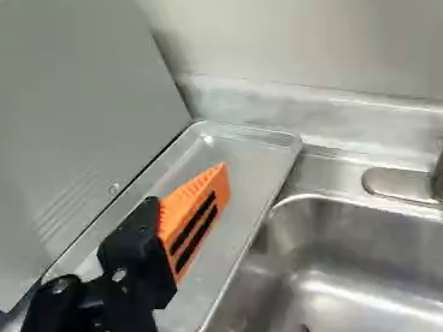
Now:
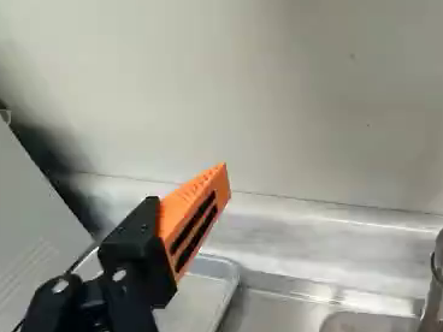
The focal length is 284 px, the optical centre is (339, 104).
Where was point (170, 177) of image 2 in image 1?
[249, 75]
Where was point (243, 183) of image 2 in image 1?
[303, 77]
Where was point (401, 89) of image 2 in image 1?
out of view
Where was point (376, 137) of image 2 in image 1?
[412, 35]
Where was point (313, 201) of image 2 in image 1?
[359, 92]
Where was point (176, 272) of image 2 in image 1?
on the gripper
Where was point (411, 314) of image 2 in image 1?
[427, 170]
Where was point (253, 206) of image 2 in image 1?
[313, 95]
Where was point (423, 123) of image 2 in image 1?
out of view
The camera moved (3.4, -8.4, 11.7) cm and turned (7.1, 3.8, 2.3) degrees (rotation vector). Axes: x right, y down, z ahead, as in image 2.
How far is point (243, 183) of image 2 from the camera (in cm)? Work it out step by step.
Match in image 1: (303, 77)
Lens distortion: small
Without the rotation = (303, 77) rotated by (-7.1, -3.8, -2.3) degrees = (283, 114)
Shift in y = 114 - 183 = -69 px
Pixels from centre = 114 - 104 = 10 px
Depth = (focal length * move down - pixels from centre * move ahead) / shift = (284 * (-8.4) - 10 * 11.7) / (-69) = (-2385.6 - 117) / (-69) = -2502.6 / (-69) = 36.3 cm
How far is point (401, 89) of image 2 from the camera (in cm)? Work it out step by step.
Match in image 1: out of view, so can't triangulate
Depth by eye: about 25.7 cm
